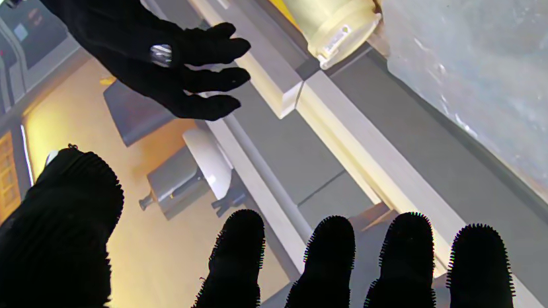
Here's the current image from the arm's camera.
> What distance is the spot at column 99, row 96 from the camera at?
roughly 759 millimetres
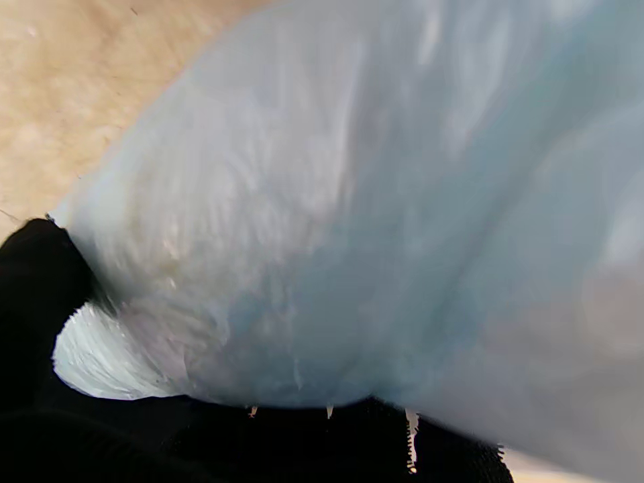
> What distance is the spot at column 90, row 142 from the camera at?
roughly 135 millimetres
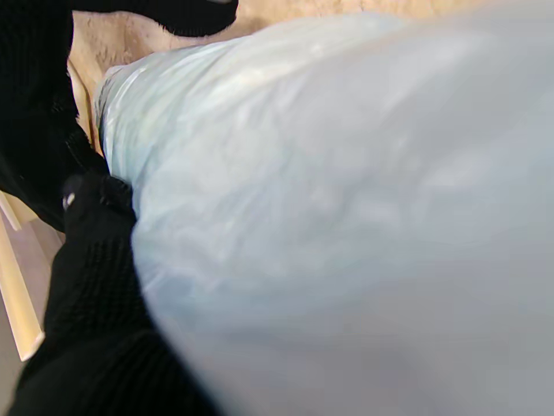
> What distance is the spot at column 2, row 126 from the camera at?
roughly 117 millimetres
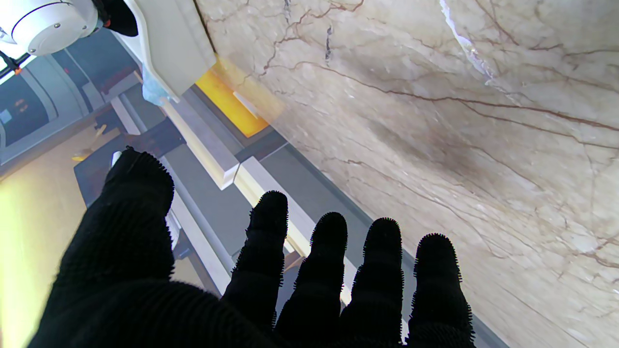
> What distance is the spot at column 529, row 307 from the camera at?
roughly 247 millimetres
